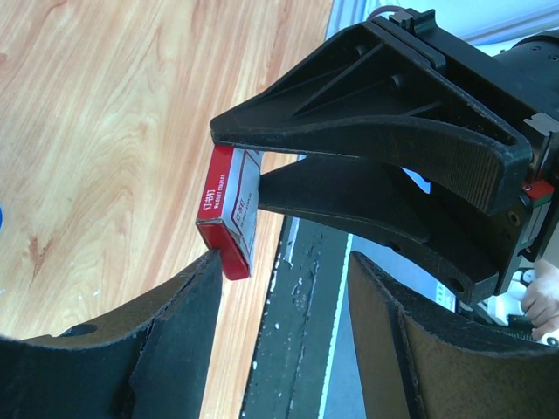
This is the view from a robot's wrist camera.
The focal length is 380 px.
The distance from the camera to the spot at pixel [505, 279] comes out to 14 centimeters.
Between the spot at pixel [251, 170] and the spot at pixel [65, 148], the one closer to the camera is the spot at pixel [251, 170].
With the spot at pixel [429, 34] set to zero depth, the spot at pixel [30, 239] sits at 7 centimeters.
